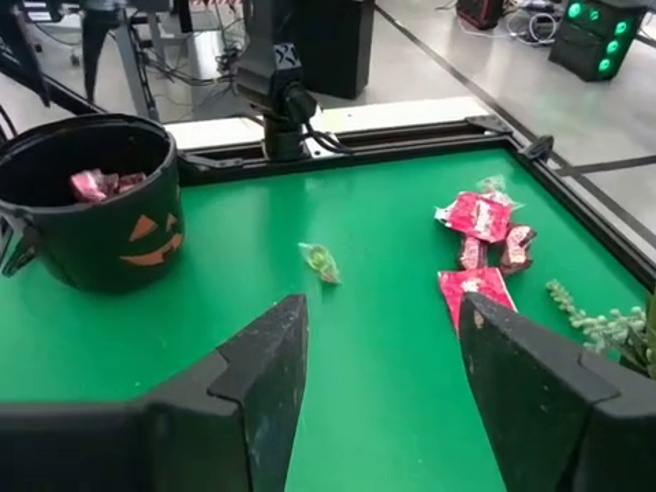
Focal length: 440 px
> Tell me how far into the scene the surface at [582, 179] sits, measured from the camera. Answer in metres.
2.137 metres, roughly.
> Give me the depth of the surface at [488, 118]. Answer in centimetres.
About 76.3 centimetres.
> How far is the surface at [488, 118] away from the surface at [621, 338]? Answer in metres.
0.485 metres
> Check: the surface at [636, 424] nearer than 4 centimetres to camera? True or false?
False
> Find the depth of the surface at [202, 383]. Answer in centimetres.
Roughly 6.5 centimetres.
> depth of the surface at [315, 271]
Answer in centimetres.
Its depth is about 51.8 centimetres.
